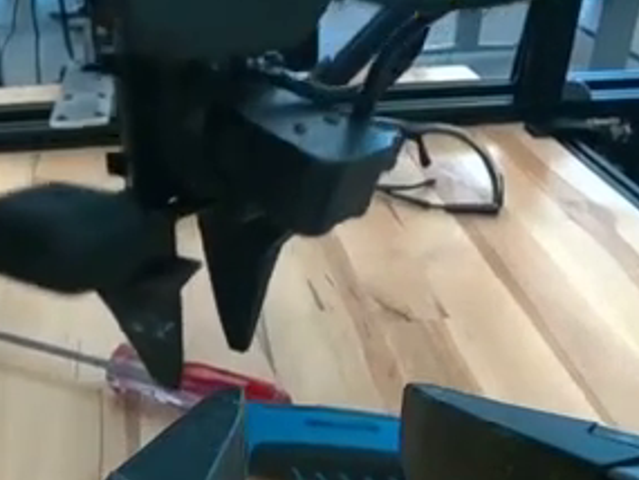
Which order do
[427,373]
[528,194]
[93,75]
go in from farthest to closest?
[93,75] → [528,194] → [427,373]

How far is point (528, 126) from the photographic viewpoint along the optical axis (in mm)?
698

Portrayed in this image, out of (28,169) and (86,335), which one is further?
(28,169)

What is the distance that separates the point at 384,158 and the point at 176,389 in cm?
14.2

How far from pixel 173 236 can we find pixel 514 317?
0.23m

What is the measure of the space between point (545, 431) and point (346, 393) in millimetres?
300

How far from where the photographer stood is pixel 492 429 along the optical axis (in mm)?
82

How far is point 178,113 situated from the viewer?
278 millimetres

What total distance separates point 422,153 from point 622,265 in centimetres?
18.5

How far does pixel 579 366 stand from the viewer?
0.40 m

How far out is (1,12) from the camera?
2.91m

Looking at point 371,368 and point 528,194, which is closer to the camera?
point 371,368

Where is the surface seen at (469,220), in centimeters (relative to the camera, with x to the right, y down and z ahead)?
(10.8, -1.3, 53.8)

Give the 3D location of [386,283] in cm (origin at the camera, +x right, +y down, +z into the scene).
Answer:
(4.1, 2.8, 46.2)

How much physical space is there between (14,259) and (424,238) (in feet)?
1.05

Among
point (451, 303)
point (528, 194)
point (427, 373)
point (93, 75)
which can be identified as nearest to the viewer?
point (427, 373)

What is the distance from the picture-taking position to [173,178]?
0.942 ft

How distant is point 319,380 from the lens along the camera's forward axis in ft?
1.24

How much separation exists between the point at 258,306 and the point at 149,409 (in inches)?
2.97

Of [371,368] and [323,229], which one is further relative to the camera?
[371,368]

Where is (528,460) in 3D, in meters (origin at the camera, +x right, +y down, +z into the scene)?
(0.021, 0.022, 0.073)

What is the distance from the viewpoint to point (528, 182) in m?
0.59

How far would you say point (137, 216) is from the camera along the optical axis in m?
0.27
